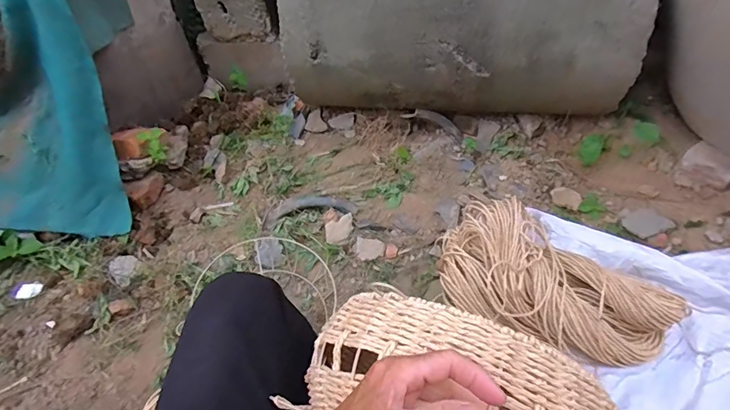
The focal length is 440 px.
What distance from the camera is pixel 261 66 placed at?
59.69 inches

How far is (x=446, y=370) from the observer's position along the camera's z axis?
0.953ft

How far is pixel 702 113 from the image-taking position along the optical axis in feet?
3.735

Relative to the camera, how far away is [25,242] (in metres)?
1.089

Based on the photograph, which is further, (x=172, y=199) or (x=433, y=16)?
(x=172, y=199)

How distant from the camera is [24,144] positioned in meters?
1.103

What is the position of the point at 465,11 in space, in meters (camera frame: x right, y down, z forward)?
(0.235, -0.452, 1.018)

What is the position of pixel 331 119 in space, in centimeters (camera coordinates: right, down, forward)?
(-10.9, -27.3, 139.7)

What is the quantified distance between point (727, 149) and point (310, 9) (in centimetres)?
112.0

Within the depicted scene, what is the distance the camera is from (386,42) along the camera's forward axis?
107.8 centimetres

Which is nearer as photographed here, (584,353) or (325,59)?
(584,353)

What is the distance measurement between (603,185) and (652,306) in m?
0.487

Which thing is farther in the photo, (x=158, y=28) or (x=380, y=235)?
(x=158, y=28)

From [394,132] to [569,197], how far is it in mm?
518

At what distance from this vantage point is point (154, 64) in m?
1.285

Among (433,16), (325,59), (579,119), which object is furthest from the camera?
(579,119)

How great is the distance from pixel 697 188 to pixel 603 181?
0.215m

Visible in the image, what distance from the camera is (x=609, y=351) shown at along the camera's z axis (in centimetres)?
82.1

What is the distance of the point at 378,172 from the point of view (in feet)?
4.107

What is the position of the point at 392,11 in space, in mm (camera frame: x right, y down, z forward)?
(66, -465, 1048)

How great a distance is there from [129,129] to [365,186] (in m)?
0.681

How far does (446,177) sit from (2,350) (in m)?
1.154

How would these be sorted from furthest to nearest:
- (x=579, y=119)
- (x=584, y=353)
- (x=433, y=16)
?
(x=579, y=119), (x=433, y=16), (x=584, y=353)
